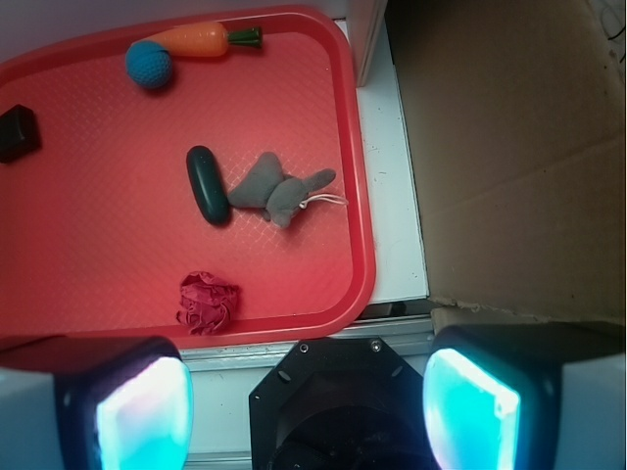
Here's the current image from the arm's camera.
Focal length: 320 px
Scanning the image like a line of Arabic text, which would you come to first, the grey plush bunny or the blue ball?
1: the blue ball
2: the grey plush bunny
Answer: 2
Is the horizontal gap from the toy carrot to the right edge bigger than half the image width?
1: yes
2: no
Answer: 1
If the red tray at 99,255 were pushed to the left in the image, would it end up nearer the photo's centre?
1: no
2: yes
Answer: 1
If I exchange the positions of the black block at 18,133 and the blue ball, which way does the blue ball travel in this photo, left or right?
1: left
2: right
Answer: 1
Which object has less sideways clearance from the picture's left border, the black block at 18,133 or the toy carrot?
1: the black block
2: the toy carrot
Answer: 1
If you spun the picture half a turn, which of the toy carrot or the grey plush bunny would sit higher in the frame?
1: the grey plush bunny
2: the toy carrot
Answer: 1
